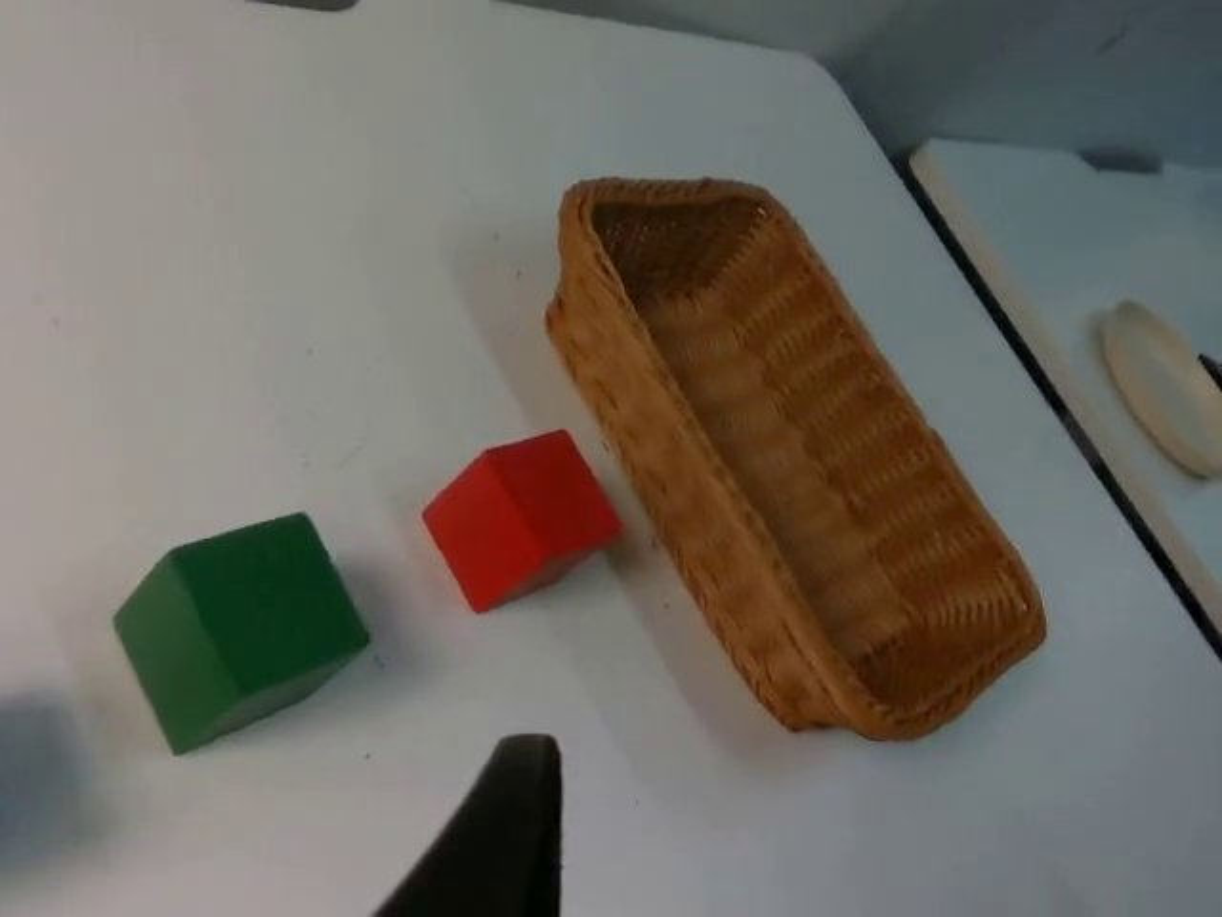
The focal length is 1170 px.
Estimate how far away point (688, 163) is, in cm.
78.0
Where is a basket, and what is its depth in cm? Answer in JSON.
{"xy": [669, 518], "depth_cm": 55.3}
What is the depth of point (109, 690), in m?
0.369
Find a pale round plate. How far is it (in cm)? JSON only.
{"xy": [1156, 383], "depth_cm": 114.6}
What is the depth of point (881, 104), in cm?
111.0
